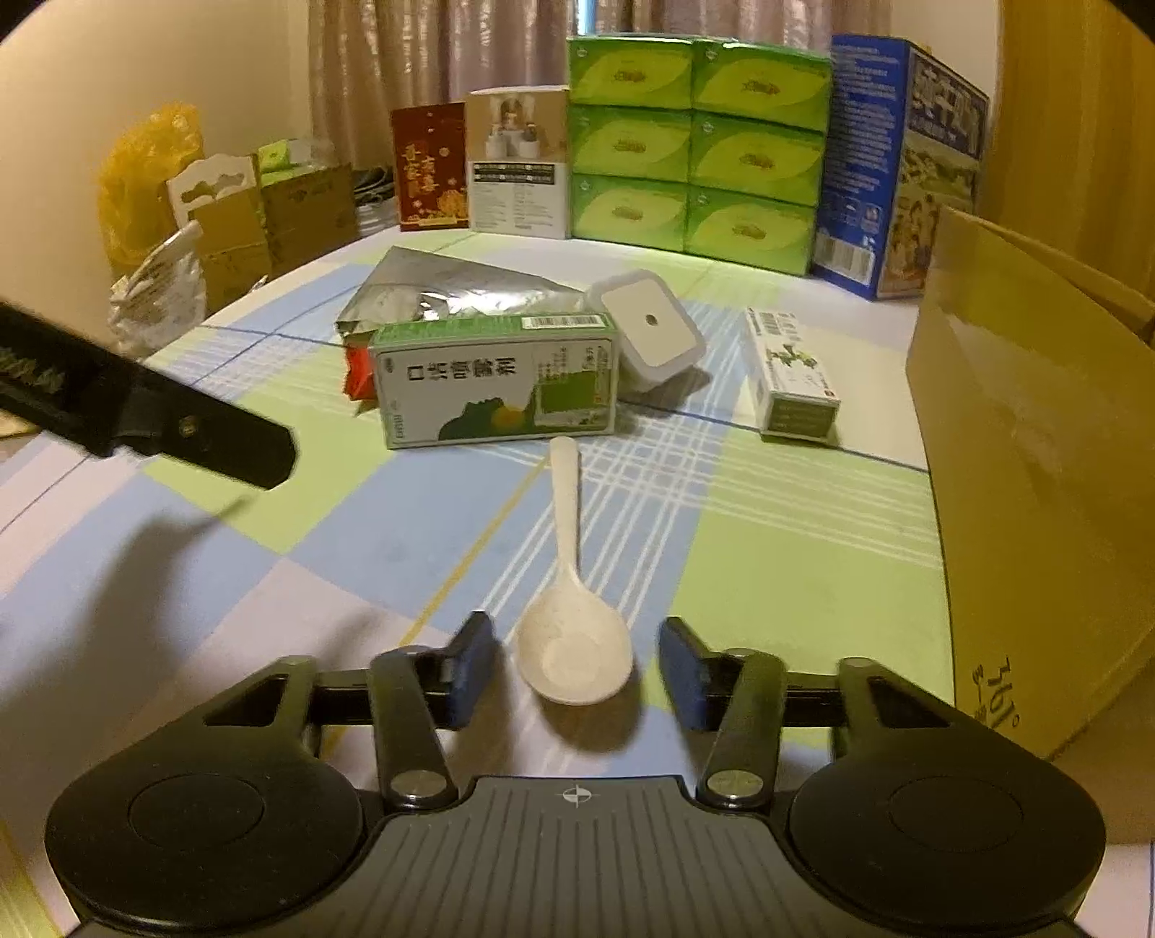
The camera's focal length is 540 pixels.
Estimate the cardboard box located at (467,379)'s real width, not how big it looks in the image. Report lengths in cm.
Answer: 5.7cm
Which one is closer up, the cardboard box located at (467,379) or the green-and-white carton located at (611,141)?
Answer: The cardboard box
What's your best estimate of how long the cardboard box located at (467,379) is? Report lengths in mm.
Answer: 110mm
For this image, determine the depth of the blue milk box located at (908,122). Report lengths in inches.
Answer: 12.7in
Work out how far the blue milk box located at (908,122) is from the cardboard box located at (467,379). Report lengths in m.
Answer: 0.456m
